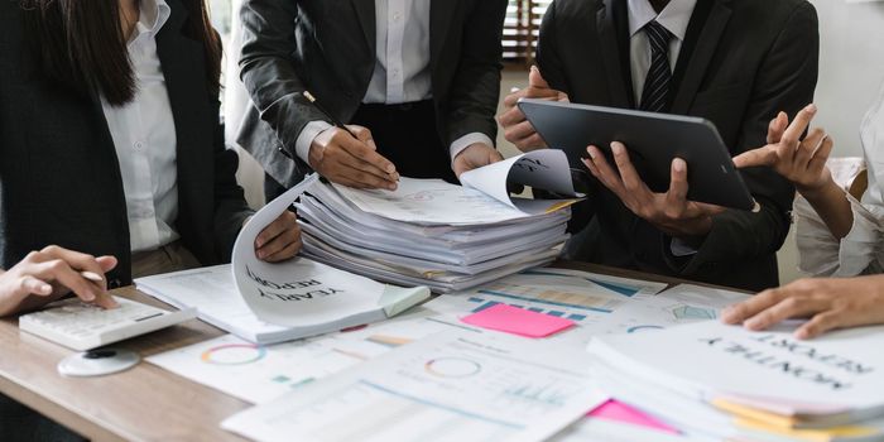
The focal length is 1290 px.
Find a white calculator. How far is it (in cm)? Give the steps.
Pixel: (99, 322)
Endpoints: (19, 326), (196, 315)
Apparent size = sqrt((196 - 19)^2 + (326 - 315)^2) = 177 px
True size ≈ 15.8 cm
Distance = focal length * true size / apparent size = 1290 * 15.8 / 177 = 115.2 cm
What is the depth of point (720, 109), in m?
1.596
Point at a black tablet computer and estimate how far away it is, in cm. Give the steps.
Pixel: (645, 147)
Endpoints: (519, 104), (752, 197)
Apparent size = sqrt((752 - 519)^2 + (197 - 104)^2) = 251 px
True size ≈ 24.9 cm
Distance = focal length * true size / apparent size = 1290 * 24.9 / 251 = 128.0 cm
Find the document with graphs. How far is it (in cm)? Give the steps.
Pixel: (472, 192)
Endpoints: (344, 197), (571, 182)
Apparent size = sqrt((571 - 344)^2 + (197 - 182)^2) = 227 px
True size ≈ 24.7 cm
Distance = focal length * true size / apparent size = 1290 * 24.7 / 227 = 140.4 cm
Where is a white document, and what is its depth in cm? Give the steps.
Pixel: (296, 358)
Endpoints: (152, 363), (480, 330)
Apparent size = sqrt((480 - 152)^2 + (363 - 330)^2) = 330 px
True size ≈ 28.4 cm
Distance = focal length * true size / apparent size = 1290 * 28.4 / 330 = 111.0 cm
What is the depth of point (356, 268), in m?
1.373
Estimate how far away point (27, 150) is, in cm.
142.8
